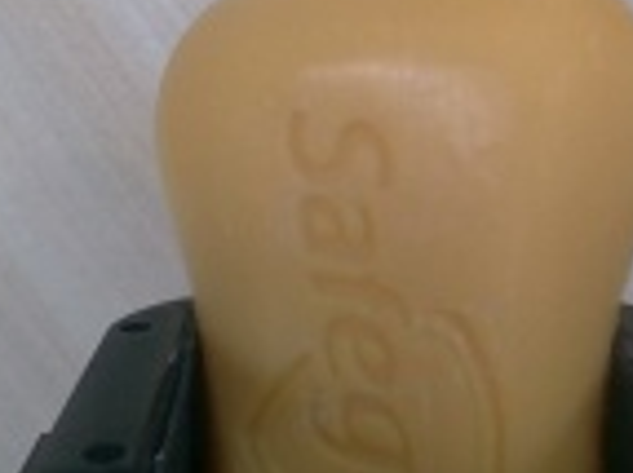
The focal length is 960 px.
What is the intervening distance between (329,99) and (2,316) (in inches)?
3.27

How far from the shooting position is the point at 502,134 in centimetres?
7.2

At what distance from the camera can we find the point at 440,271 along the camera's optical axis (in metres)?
0.073

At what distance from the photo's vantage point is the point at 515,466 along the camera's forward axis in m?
0.077

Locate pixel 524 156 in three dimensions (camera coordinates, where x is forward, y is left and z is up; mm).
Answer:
(73, -16, 6)

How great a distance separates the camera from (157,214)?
13.5cm

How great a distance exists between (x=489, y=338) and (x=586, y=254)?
1.1 centimetres

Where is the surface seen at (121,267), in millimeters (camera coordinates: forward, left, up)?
(136, 27, -5)

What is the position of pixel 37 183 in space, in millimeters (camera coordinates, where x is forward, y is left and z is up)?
(138, 40, 7)

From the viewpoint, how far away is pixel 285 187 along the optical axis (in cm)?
7.4

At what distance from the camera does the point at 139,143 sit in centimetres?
13.6

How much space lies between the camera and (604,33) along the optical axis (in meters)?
0.077

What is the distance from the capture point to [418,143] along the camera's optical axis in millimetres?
72

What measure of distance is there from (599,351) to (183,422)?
0.121 ft

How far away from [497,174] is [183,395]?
3.3 cm

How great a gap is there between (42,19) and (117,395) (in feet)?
0.250

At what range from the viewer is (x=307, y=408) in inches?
3.00
